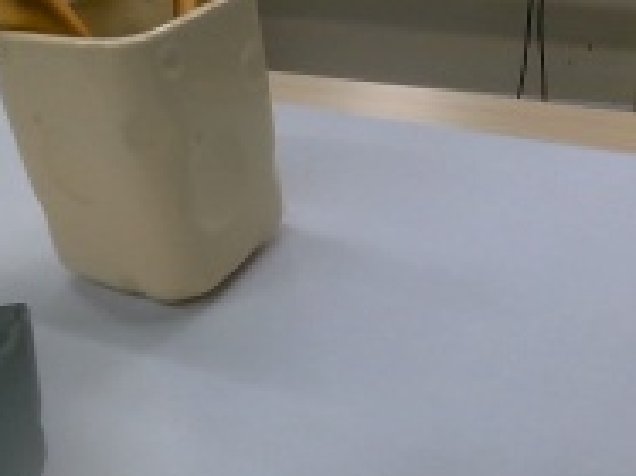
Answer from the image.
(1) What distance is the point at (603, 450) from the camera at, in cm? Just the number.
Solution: 21.6
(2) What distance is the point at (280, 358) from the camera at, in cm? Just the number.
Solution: 26.4
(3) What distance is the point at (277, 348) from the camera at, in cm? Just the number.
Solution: 27.0
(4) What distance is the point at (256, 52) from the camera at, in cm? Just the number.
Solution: 28.7
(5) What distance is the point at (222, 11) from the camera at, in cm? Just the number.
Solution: 26.6
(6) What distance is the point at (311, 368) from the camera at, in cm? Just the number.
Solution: 25.8
